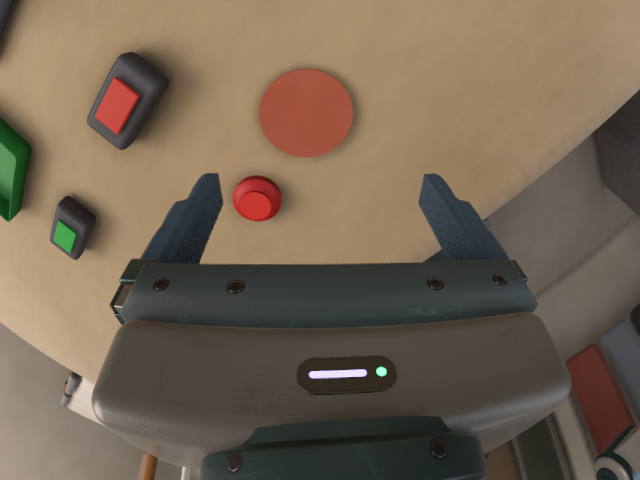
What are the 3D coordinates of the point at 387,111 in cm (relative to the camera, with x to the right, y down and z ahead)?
(6.7, -12.7, 27.6)

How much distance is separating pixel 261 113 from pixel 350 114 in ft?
0.279

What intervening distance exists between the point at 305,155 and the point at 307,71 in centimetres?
8.5

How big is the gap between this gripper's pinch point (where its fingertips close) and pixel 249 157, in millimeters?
170

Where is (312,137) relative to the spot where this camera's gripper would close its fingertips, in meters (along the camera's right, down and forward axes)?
(-0.009, -0.072, 0.125)

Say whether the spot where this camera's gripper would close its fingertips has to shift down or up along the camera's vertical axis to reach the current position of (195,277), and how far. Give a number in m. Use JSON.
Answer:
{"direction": "down", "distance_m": 0.038}

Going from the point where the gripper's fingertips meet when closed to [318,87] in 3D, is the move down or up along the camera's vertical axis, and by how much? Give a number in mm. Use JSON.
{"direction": "up", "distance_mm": 112}

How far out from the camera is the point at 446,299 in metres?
0.069

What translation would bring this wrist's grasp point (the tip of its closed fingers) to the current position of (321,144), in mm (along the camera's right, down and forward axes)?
(0, -66, 130)

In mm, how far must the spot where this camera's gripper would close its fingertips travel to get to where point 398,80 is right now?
172

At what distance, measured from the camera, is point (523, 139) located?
289 millimetres

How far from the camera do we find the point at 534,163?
12.23 inches

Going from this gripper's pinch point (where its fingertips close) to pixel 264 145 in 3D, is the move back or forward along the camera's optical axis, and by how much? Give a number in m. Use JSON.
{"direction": "forward", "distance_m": 0.134}

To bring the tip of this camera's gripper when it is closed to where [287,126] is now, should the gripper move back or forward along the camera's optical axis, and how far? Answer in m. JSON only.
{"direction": "forward", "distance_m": 0.117}

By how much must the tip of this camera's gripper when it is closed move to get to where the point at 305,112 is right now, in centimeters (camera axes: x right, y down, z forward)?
(-1.5, -9.2, 10.9)

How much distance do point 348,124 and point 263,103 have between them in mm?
84

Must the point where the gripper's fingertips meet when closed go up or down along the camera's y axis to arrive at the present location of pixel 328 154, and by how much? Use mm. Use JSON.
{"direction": "up", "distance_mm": 59}

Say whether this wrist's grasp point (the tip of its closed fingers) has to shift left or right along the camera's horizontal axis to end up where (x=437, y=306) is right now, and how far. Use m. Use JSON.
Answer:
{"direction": "right", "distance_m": 0.027}

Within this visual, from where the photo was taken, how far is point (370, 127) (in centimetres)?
28.7

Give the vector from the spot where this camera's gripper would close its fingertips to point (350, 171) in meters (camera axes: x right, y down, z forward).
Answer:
(0.031, -0.044, 0.156)
